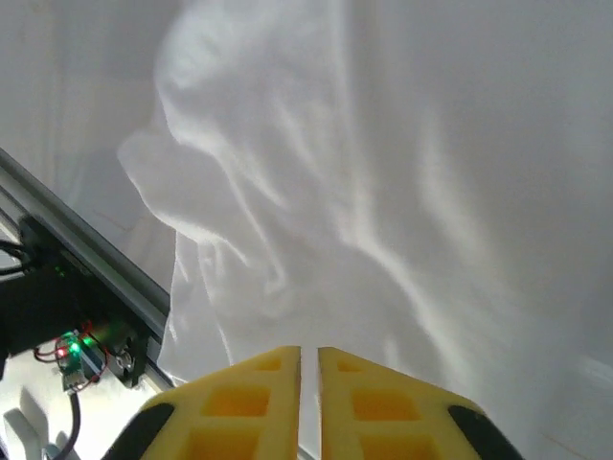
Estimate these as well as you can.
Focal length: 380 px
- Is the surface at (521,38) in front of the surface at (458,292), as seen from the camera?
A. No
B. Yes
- B
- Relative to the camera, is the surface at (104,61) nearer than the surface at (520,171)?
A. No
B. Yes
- A
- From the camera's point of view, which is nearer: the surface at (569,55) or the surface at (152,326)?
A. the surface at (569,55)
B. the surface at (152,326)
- A
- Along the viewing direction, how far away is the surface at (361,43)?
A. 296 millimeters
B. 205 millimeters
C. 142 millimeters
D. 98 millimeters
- C
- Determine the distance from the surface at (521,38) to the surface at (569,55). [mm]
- 14 millimeters
